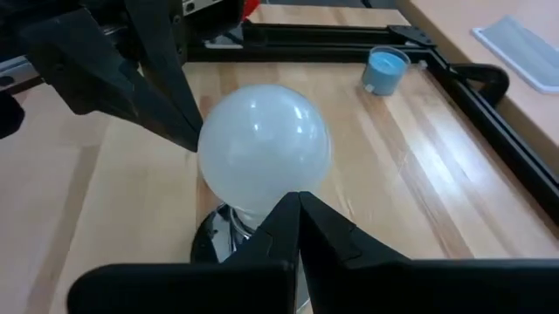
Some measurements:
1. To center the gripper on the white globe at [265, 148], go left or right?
Left for the white globe at [265, 148].
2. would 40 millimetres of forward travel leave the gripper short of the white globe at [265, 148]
no
